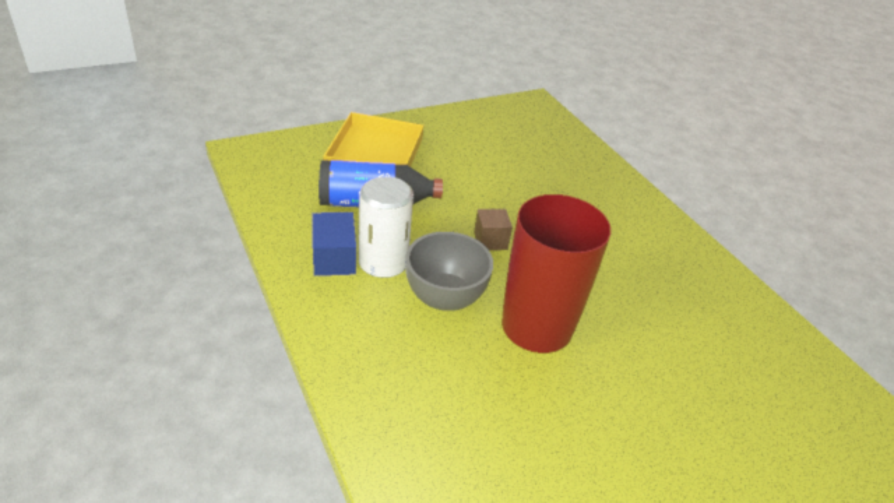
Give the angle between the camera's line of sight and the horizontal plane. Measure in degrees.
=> 41 degrees.
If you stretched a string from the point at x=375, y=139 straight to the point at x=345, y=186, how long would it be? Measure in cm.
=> 21 centimeters.
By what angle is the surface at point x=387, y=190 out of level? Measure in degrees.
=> 0 degrees.
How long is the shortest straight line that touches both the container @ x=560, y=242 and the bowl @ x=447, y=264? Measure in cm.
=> 2 centimeters.
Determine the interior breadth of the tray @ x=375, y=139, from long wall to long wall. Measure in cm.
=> 12 centimeters.
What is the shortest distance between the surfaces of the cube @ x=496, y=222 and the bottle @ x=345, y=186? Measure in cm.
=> 6 centimeters.
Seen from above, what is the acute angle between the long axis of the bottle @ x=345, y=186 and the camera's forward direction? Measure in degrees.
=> 83 degrees.
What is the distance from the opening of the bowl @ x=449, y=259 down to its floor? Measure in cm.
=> 5 centimeters.
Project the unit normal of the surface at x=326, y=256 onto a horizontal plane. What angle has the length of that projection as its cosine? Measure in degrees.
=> 0 degrees.
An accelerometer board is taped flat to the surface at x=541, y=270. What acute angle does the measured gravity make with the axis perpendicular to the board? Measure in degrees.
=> 89 degrees.
